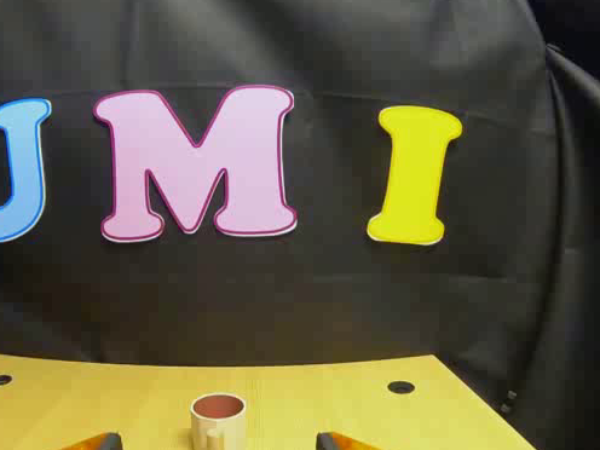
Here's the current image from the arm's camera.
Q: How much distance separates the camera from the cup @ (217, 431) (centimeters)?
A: about 38.4 cm
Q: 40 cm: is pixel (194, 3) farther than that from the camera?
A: yes
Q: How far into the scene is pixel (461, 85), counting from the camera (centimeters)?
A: about 67.5 cm
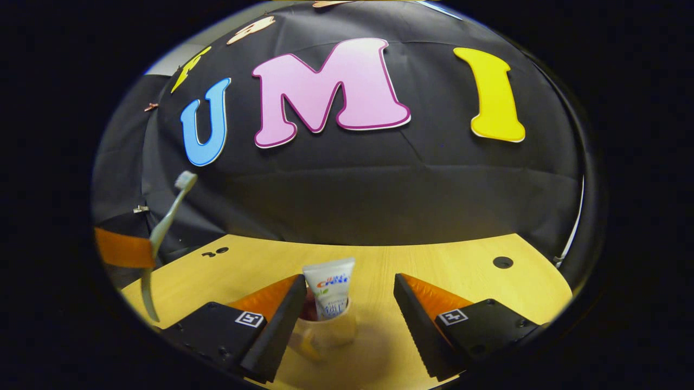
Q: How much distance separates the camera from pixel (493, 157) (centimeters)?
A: about 27.5 cm
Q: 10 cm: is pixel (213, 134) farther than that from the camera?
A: yes
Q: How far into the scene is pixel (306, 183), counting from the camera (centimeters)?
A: about 39.0 cm
